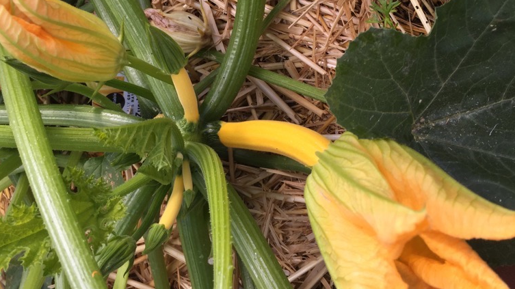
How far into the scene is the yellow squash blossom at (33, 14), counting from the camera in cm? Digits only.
49.4
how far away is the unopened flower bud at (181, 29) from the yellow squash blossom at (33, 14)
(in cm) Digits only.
24.5
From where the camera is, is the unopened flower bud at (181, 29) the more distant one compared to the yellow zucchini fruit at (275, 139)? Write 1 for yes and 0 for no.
1
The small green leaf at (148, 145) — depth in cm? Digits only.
59.3
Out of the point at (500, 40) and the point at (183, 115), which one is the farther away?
point at (183, 115)
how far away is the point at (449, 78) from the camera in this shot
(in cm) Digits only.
57.1
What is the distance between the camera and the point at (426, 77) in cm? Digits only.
57.0
